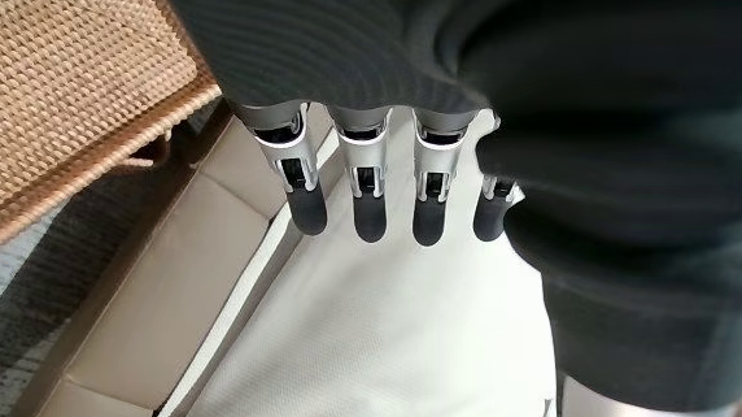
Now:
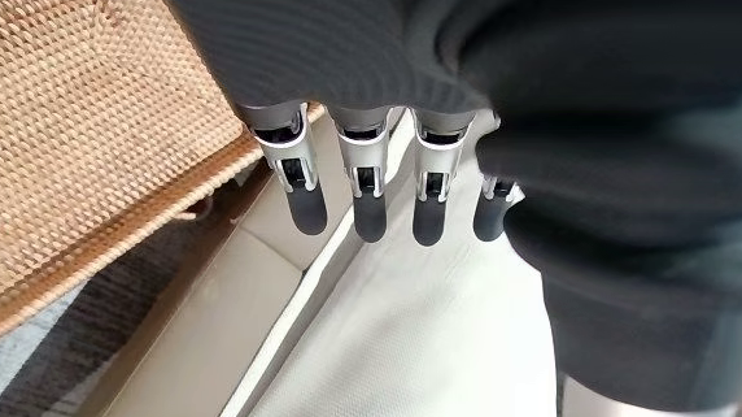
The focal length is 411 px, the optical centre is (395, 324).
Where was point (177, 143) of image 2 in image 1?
[125, 85]
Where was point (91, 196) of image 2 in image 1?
[34, 140]
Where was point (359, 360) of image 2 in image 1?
[329, 305]
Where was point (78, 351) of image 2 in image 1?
[39, 307]
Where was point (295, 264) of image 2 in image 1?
[260, 212]
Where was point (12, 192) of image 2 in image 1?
out of view
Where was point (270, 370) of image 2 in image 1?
[239, 319]
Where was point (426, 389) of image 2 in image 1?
[394, 331]
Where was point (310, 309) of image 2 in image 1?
[278, 258]
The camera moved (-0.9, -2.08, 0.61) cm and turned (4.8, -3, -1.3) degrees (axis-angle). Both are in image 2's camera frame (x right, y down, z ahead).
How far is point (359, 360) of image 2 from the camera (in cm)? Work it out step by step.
In image 1: (329, 305)
Lens distortion: small
With the camera's turn undone = (329, 305) rotated by (-4.8, 3, 1.3) degrees = (351, 338)
Shift in y = 338 − 360 = -22 px
Pixels from centre = 338 − 324 = 14 px
Depth = (focal length × move down − pixels from centre × move ahead) / shift = (411 × (-2.08) − 14 × 0.61) / (-22) = (-854.88 − 8.54) / (-22) = -863.42 / (-22) = 39.2 cm
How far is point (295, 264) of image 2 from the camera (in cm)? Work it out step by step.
In image 1: (260, 212)
Lens distortion: small
With the camera's turn undone = (260, 212) rotated by (-4.8, 3, 1.3) degrees = (288, 247)
Shift in y = 247 − 264 = -17 px
Pixels from centre = 247 − 324 = -77 px
Depth = (focal length × move down − pixels from centre × move ahead) / shift = (411 × (-2.08) − (-77) × 0.61) / (-17) = (-854.88 − (-46.97)) / (-17) = -807.91 / (-17) = 47.5 cm
